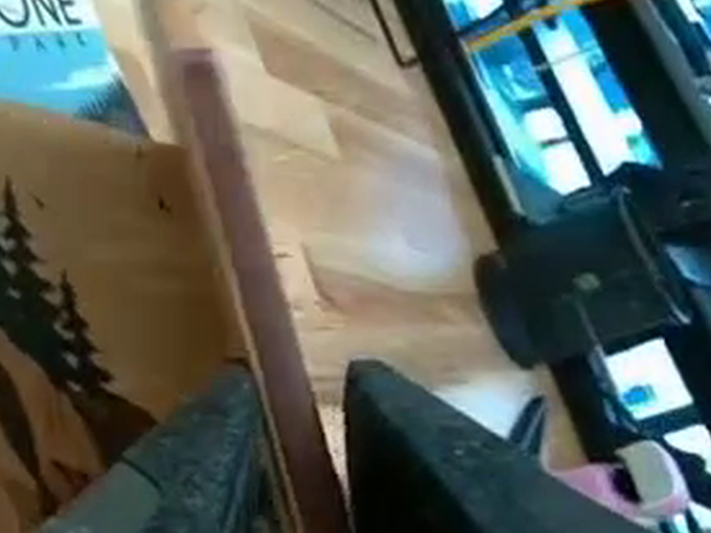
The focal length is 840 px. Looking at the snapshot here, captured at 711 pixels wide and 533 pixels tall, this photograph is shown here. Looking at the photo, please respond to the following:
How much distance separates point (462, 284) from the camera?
0.576m

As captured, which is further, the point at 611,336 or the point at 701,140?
the point at 701,140

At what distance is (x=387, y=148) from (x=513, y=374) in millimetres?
174

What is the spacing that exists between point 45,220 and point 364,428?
0.468 feet

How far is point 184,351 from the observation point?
23.5cm

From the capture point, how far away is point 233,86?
1.305ft

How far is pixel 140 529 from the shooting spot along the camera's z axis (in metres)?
0.060

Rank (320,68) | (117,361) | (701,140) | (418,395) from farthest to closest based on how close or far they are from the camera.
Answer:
(701,140) > (320,68) > (117,361) > (418,395)

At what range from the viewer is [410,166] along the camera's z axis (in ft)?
1.923

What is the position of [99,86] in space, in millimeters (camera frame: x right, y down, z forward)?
(-82, -58, 255)

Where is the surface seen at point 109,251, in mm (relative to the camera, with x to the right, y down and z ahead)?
(-68, -4, 222)

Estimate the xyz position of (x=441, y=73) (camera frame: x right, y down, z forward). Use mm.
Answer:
(70, -165, 733)

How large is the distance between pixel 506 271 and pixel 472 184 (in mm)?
125

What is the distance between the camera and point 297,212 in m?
0.398

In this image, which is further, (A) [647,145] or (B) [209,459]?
(A) [647,145]

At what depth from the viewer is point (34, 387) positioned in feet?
0.599

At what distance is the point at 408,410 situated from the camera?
0.284 feet

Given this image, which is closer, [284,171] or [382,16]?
[284,171]

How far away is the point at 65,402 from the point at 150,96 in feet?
0.568

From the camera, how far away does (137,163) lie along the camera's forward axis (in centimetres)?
24.6

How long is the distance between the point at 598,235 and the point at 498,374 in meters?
0.115

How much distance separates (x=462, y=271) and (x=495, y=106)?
24.5 centimetres

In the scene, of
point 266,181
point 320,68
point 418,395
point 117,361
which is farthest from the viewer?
point 320,68
